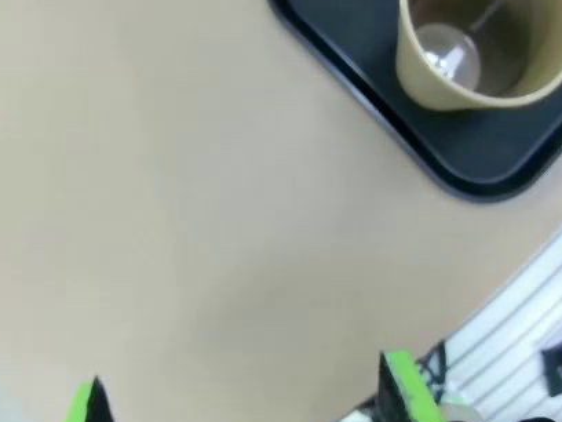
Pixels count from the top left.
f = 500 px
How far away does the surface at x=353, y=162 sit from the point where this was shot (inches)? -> Roughly 14.3in
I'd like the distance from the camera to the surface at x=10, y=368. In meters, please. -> Roughly 0.434m
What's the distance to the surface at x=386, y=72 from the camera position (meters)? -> Roughly 0.350m
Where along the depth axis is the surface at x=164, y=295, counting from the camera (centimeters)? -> Roughly 39.8cm
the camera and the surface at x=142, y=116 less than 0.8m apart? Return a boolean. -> True
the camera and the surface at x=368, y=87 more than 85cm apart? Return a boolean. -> False
